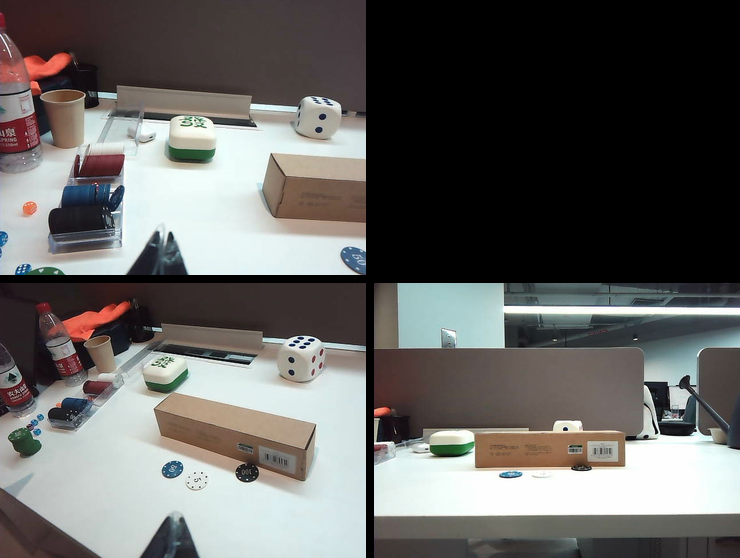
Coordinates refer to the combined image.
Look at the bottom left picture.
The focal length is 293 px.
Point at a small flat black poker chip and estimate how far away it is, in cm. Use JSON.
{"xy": [247, 472], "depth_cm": 48.8}
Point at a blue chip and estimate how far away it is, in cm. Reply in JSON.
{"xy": [173, 469], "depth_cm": 52.1}
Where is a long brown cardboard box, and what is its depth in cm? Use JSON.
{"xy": [235, 434], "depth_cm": 48.5}
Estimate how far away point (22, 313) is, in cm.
78.2
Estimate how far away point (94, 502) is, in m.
0.491
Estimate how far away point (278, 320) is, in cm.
80.7
